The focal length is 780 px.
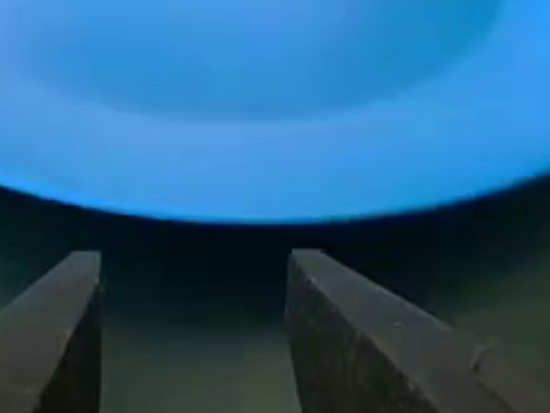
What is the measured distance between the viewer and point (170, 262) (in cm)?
15.5

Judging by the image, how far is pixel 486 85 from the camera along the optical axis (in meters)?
0.183

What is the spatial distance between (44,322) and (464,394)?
4.0cm

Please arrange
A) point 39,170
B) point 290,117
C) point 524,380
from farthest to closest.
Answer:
point 290,117, point 39,170, point 524,380

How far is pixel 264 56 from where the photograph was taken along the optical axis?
19.1 centimetres

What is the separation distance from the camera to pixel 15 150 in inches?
5.72

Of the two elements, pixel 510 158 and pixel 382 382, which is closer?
pixel 382 382

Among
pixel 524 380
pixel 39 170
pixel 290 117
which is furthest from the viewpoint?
pixel 290 117

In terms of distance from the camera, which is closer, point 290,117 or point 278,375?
point 278,375

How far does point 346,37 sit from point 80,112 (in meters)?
0.071

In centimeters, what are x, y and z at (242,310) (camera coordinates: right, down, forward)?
(-0.7, 1.9, 15.1)

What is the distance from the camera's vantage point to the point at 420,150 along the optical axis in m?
0.160

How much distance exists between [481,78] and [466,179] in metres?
0.047

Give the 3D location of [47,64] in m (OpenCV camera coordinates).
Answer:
(-0.055, -0.034, 0.181)

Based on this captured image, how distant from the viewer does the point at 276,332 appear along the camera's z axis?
149 mm

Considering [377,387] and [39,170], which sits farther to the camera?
[39,170]

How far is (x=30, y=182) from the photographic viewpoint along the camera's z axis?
133 millimetres

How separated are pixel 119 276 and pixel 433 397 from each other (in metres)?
0.091

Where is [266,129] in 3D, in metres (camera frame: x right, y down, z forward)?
(-0.002, -0.017, 0.169)

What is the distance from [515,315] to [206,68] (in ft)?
0.280

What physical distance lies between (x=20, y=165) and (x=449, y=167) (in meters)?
0.080

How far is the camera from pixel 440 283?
6.31 inches

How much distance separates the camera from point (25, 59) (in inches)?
7.11
